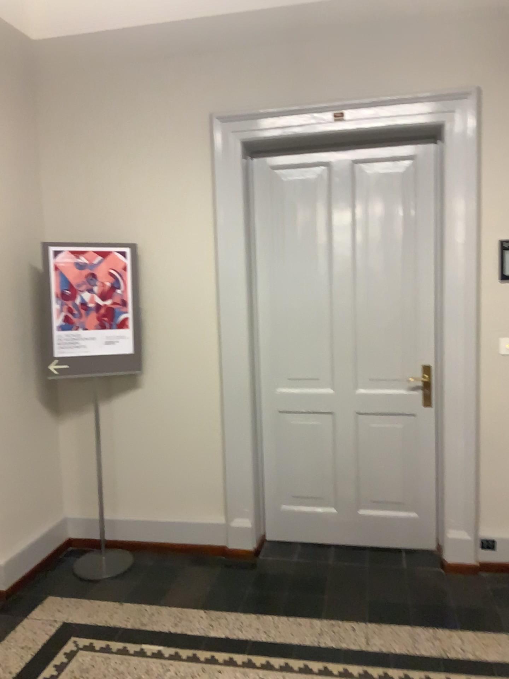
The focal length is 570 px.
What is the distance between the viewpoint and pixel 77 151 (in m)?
3.29

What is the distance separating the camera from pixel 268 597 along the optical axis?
9.23ft

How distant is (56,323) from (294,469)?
1.61 metres

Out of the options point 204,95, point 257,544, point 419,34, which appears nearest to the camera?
point 419,34

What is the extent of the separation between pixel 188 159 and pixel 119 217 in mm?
524

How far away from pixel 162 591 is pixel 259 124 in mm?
2482

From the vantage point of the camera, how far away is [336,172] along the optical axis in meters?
3.18

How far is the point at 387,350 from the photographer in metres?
3.21

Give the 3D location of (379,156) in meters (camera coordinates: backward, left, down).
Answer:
(-3.12, -0.69, -0.97)

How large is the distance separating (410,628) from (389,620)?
11 centimetres

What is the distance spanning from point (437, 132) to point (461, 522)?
6.77 ft

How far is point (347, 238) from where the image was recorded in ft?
10.5

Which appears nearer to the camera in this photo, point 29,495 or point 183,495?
point 29,495

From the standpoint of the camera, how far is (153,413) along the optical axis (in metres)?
3.35

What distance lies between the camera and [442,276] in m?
3.06

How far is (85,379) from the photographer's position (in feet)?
11.1

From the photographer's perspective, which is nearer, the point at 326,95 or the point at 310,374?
the point at 326,95

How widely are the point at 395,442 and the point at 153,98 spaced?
93.9 inches

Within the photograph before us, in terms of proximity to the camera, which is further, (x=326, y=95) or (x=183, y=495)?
(x=183, y=495)

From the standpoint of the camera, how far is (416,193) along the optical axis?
10.2ft

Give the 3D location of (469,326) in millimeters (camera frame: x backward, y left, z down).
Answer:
(-2893, -1103, -30)

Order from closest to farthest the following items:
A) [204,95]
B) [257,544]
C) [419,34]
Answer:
1. [419,34]
2. [204,95]
3. [257,544]

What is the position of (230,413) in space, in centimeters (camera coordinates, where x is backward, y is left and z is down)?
(-318, 13, 46)
